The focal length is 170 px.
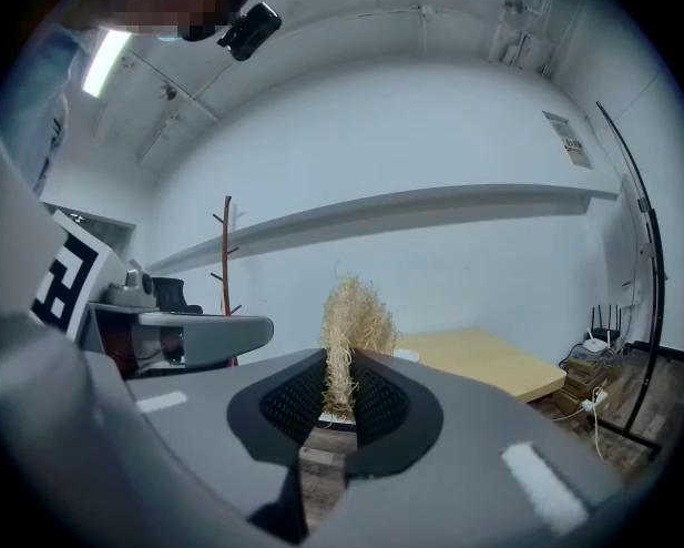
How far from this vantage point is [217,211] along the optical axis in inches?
41.55

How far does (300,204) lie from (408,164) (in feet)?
2.009

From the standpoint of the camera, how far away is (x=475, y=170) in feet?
2.093

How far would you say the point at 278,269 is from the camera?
106.3 centimetres

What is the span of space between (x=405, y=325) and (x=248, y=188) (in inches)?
51.90

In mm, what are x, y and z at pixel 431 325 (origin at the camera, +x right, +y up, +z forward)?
(481, -280, 824)

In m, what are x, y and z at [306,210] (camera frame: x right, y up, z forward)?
(-0.193, 0.346, 0.861)

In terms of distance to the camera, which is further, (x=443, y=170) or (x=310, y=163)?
(x=310, y=163)

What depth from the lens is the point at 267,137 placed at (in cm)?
97.4

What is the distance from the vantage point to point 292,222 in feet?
3.245

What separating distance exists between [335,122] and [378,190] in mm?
598

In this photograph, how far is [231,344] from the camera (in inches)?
3.70

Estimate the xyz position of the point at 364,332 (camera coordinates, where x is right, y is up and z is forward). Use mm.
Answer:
(15, -38, 107)

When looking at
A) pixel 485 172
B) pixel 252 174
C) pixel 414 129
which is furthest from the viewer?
pixel 252 174

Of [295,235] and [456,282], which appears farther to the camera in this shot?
[295,235]

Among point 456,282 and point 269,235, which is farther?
point 269,235

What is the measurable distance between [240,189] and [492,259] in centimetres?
167.0

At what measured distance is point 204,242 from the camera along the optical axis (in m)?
1.087

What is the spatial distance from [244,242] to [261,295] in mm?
429

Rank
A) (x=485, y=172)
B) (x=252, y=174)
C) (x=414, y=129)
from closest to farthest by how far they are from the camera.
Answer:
(x=485, y=172), (x=414, y=129), (x=252, y=174)

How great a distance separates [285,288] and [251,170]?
888 millimetres

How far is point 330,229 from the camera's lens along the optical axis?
0.979m

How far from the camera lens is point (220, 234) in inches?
40.64
